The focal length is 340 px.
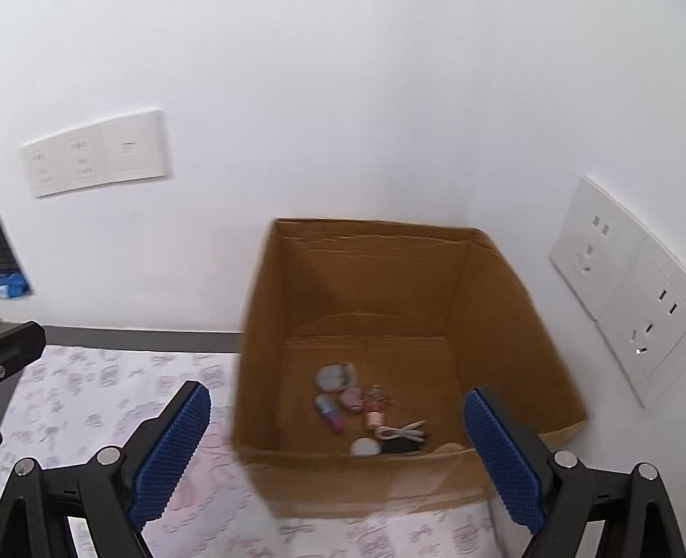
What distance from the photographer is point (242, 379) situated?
0.773 feet

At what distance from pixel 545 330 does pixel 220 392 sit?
42.0 cm

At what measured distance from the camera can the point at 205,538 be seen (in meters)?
0.282

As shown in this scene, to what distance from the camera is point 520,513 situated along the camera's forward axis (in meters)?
0.060

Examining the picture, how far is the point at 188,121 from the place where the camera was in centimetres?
31.4

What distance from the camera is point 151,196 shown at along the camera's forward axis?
362mm

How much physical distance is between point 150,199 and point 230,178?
10.9 centimetres

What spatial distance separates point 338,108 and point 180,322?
0.401 m

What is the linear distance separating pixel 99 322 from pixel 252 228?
352 millimetres

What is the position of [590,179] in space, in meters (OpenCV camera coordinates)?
(0.202, -0.084, 0.213)

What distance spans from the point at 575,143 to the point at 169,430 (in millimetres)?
329

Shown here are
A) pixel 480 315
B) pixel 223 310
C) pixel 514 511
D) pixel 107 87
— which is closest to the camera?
pixel 514 511

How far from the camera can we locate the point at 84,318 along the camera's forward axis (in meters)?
0.473

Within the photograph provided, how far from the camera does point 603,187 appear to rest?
0.656 feet

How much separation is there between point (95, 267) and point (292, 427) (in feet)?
1.229

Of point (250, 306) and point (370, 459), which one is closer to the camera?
point (370, 459)

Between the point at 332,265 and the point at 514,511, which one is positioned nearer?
the point at 514,511

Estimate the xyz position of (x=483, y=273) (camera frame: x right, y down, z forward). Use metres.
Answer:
(0.176, -0.008, 0.400)

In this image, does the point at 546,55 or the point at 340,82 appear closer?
the point at 546,55

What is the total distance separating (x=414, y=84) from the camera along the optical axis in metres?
0.316

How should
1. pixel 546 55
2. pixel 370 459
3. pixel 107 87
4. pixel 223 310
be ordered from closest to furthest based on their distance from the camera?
pixel 370 459 < pixel 546 55 < pixel 107 87 < pixel 223 310

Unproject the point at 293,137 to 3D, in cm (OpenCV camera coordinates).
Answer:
(-5.3, -15.5, 34.4)

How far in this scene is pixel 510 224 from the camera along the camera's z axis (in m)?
0.346
